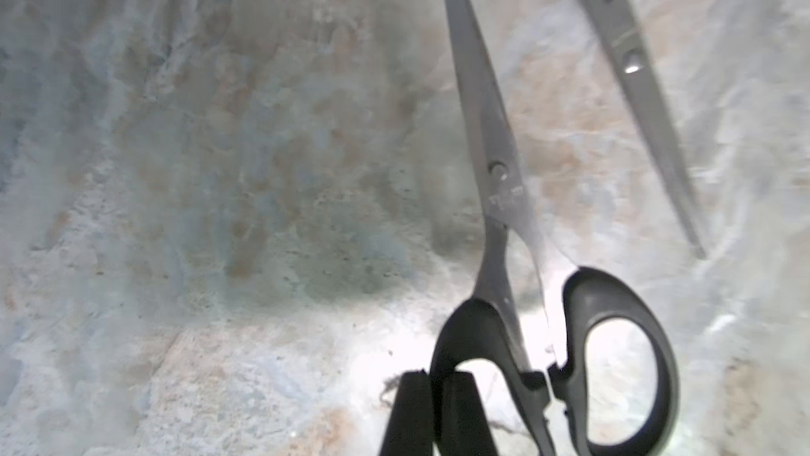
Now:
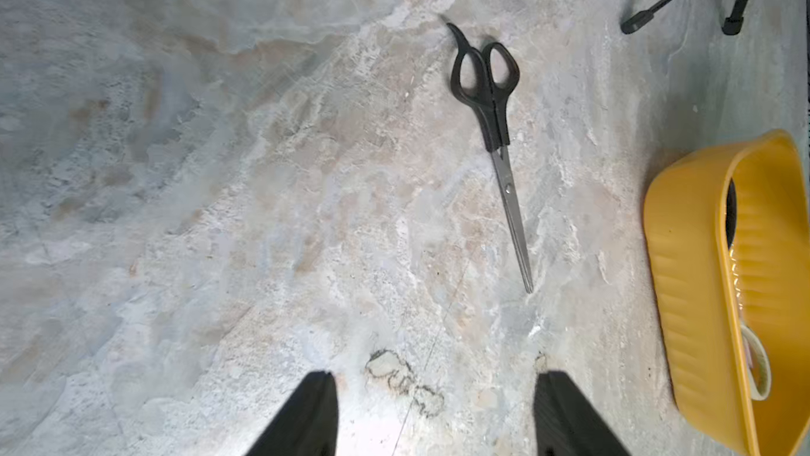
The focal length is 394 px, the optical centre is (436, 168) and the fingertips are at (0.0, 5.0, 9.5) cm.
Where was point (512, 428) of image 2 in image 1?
out of view
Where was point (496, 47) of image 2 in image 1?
out of view
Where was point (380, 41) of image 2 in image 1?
out of view
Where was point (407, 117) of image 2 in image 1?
out of view
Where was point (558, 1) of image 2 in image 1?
out of view
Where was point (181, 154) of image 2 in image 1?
[9, 135]
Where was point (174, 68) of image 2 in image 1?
out of view
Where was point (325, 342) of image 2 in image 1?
[305, 369]
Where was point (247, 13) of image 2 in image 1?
out of view
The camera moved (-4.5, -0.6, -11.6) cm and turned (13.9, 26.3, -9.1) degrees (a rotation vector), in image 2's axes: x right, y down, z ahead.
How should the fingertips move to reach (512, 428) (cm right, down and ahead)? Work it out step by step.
Match in image 1: out of view, so can't triangulate
Depth ≈ 25.0 cm
Right of the camera ≈ 4.8 cm
Down from the camera ≈ 15.4 cm
From the fingertips = (right, down, depth) - fingertips = (4.8, 15.4, 25.0) - (0.0, 5.0, 9.5) = (4.8, 10.4, 15.5) cm
If I closed now, would that point be between the fingertips? no
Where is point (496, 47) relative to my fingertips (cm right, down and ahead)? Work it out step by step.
Match in image 1: out of view, so can't triangulate
Depth ≈ 24.7 cm
Right of the camera ≈ 3.8 cm
Down from the camera ≈ -7.1 cm
From the fingertips = (right, down, depth) - fingertips = (3.8, -7.1, 24.7) - (0.0, 5.0, 9.5) = (3.8, -12.1, 15.2) cm
If I closed now, would that point be between the fingertips? no
